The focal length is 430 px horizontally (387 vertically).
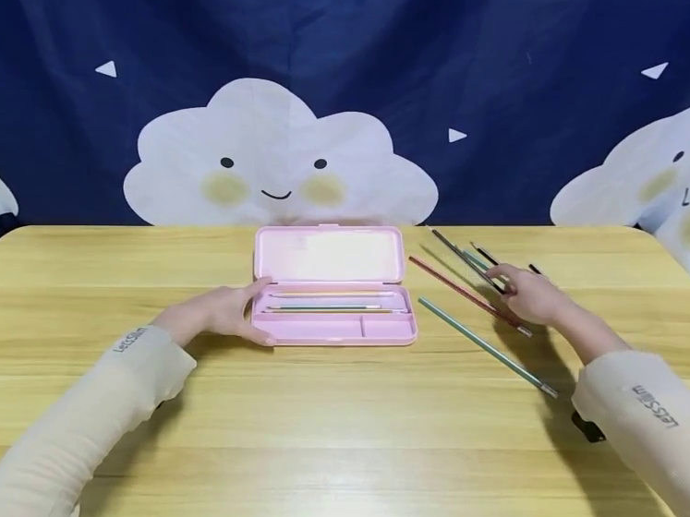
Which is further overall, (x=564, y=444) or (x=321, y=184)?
(x=321, y=184)

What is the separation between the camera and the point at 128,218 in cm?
64.2

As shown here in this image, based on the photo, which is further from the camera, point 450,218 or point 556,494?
point 450,218

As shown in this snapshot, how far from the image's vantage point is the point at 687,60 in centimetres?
52.1

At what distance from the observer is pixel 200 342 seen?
51.5cm

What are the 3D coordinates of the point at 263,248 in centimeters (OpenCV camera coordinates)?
(-11.2, -1.5, 58.3)

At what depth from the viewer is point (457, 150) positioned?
59.8cm

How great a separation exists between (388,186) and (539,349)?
296mm

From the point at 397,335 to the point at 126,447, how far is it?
32.4cm

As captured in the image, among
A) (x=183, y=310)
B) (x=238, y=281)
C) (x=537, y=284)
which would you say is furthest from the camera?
(x=238, y=281)

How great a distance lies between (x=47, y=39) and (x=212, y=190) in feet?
0.90

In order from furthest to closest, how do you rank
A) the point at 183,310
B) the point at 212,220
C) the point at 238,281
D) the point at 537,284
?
the point at 212,220 → the point at 238,281 → the point at 537,284 → the point at 183,310

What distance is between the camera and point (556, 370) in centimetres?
53.3

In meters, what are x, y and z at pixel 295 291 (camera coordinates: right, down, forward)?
(-0.066, 0.048, 0.569)

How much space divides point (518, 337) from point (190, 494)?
1.339ft

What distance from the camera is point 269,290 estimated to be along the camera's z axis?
1.863 ft

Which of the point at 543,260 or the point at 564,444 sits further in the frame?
the point at 543,260

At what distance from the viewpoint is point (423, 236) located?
2.210 feet

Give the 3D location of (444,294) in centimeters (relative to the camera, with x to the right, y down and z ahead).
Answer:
(12.8, 5.1, 59.4)

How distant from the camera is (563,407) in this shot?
1.650 feet

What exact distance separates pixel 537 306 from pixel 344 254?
9.26 inches

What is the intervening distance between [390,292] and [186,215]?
13.01 inches

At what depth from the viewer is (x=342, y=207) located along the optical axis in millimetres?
650
